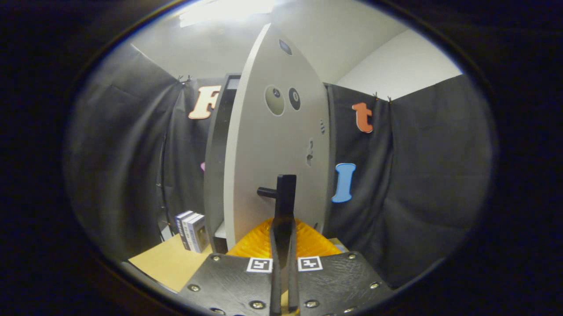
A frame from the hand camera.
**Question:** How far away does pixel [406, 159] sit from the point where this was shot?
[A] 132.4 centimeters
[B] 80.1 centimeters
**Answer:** [B]

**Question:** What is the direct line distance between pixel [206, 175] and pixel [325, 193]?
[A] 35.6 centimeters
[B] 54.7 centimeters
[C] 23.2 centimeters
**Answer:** [A]

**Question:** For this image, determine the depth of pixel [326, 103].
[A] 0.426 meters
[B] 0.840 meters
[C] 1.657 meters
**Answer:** [A]

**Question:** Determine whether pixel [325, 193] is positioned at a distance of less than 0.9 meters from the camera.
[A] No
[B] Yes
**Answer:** [B]

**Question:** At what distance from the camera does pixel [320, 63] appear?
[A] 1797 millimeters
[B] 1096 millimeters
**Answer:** [A]

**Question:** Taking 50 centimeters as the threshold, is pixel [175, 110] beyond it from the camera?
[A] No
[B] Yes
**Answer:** [B]

